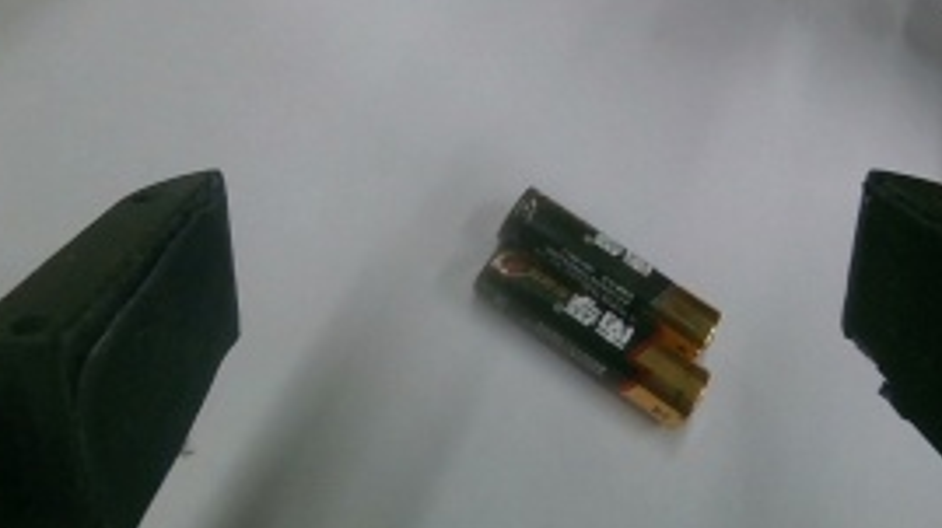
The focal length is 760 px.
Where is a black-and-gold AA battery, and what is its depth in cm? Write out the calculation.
Position in the image: (597, 337)
Endpoints: (495, 258), (698, 401)
Span in the image = sqrt((698 - 495)^2 + (401 - 258)^2) = 248 px
True span: about 4.9 cm
Depth = focal length * true span / span in the image = 760 * 4.9 / 248 = 15.0 cm
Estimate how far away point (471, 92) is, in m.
0.199
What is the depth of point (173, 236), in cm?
7.9
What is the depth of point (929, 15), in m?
0.281
